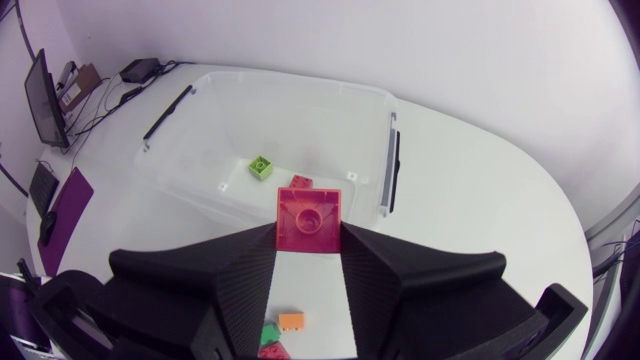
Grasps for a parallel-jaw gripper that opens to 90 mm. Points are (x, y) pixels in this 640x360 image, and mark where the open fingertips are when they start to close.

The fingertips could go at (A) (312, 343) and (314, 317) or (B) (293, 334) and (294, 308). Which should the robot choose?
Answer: B

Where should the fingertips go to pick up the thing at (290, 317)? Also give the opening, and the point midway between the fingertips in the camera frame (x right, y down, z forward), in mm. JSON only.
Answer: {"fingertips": [[292, 306], [295, 336]], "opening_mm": 45, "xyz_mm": [-23, 205, 255]}

